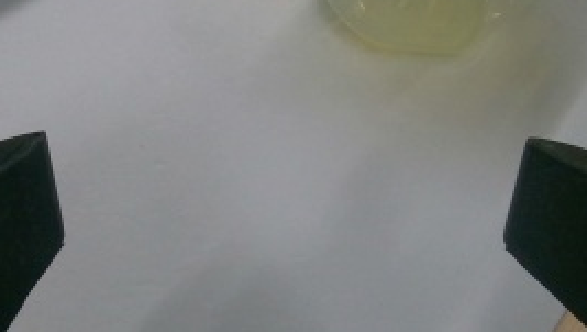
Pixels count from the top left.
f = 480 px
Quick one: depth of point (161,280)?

Around 0.138 metres.

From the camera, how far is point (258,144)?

Around 0.166 metres.

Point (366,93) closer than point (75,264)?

Nope.

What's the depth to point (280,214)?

Around 0.152 metres.

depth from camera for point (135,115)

Around 0.168 metres.

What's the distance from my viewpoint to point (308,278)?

Around 0.142 metres.

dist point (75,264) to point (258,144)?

Around 0.070 metres.

